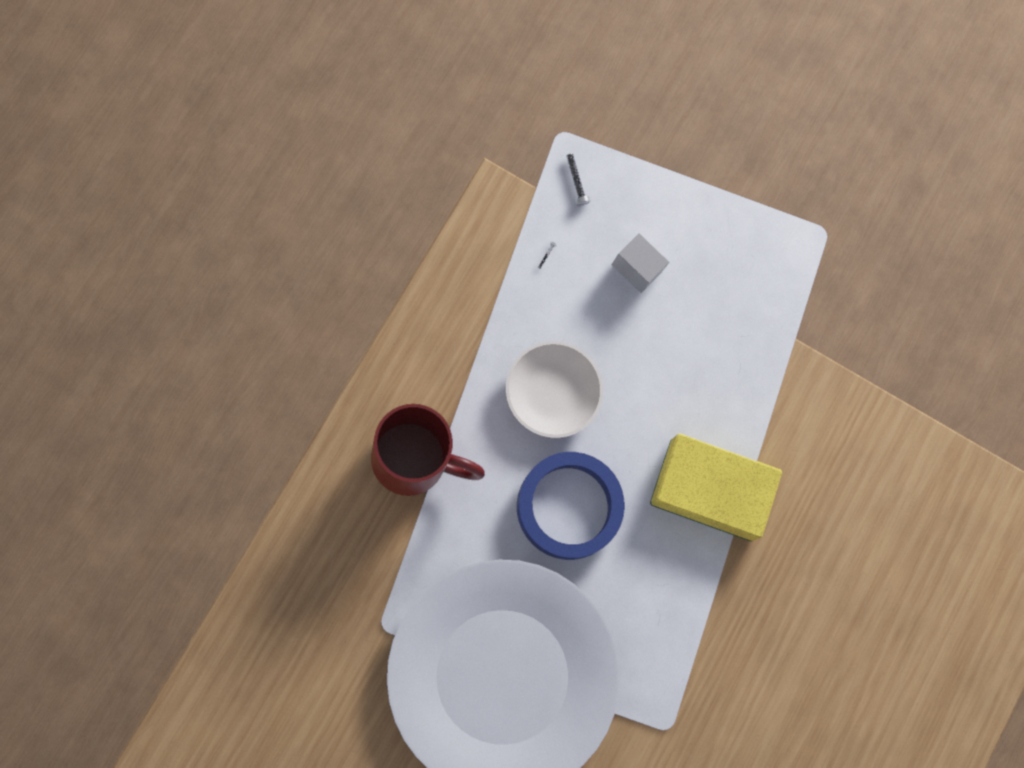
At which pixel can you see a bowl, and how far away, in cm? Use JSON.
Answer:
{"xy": [554, 389], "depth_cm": 162.1}

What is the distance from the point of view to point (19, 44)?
255.9 cm

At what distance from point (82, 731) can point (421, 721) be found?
1.006m

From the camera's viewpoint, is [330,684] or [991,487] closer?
[330,684]

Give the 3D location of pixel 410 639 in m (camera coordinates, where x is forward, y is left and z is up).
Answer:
(1.547, 0.094, -0.238)

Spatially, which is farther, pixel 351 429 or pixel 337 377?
pixel 337 377

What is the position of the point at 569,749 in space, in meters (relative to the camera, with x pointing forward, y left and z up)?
(1.545, -0.053, -0.340)

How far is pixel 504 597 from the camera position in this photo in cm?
157.2

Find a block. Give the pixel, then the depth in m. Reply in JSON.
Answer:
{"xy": [640, 262], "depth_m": 1.616}

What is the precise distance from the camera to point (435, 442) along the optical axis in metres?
1.598

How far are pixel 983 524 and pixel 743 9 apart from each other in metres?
1.296

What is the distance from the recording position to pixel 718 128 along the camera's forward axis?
104.64 inches

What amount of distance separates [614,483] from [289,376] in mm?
1018

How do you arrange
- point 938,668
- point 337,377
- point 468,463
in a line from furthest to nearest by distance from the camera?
point 337,377 > point 938,668 > point 468,463

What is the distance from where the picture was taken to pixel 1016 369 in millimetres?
2633

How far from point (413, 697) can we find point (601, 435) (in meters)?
0.310

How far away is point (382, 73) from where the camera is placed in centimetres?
261.4

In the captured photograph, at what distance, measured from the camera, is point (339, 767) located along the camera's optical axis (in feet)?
5.037

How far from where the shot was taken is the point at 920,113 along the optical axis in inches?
106.35
